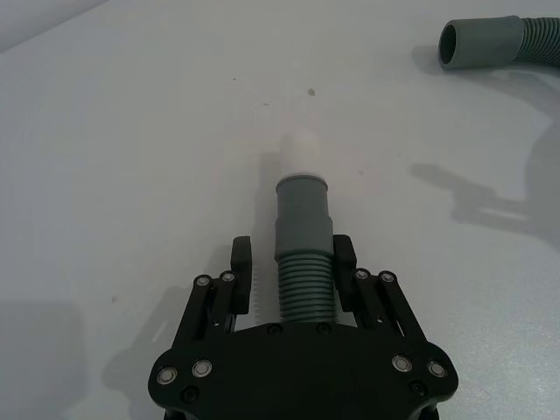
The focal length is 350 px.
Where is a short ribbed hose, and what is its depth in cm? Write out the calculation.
Location: (304, 273)
Edges: (279, 290), (333, 286)
Size in pixels = √((333 − 279)² + (290 − 286)²) = 54 px
Actual size ≈ 2.3 cm
Distance from the camera = focal length × actual size ÷ size in pixels = 350 × 2.3 ÷ 54 = 14.9 cm
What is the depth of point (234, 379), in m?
0.096
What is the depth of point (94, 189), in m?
0.198
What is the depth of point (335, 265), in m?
0.153
